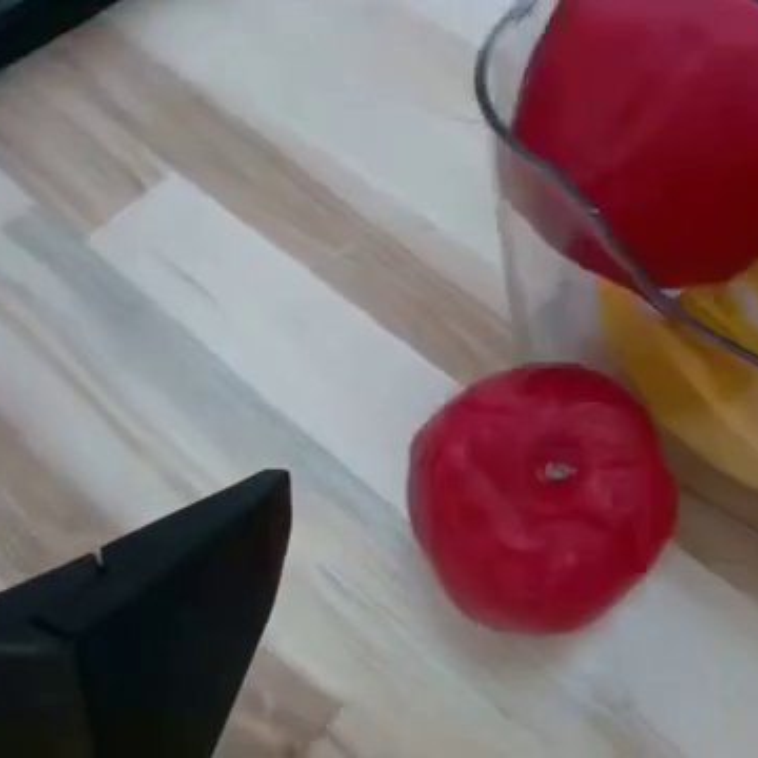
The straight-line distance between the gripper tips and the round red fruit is 42 millimetres.
